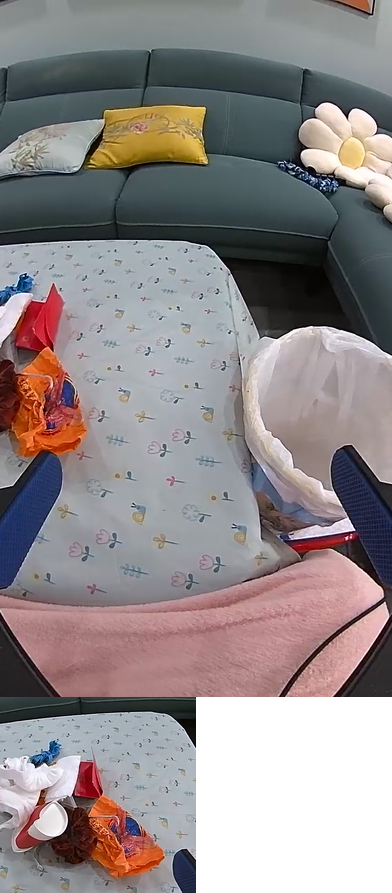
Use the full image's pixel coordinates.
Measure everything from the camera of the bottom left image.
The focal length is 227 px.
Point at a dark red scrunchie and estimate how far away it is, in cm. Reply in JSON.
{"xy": [75, 842], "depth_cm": 32.5}
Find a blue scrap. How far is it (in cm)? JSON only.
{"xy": [47, 753], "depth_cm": 47.8}
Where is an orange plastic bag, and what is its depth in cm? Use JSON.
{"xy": [124, 842], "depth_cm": 33.3}
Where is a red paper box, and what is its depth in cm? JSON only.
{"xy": [87, 781], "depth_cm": 38.5}
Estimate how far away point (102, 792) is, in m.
0.397
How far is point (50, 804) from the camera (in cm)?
30.2
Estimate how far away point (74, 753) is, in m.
0.497
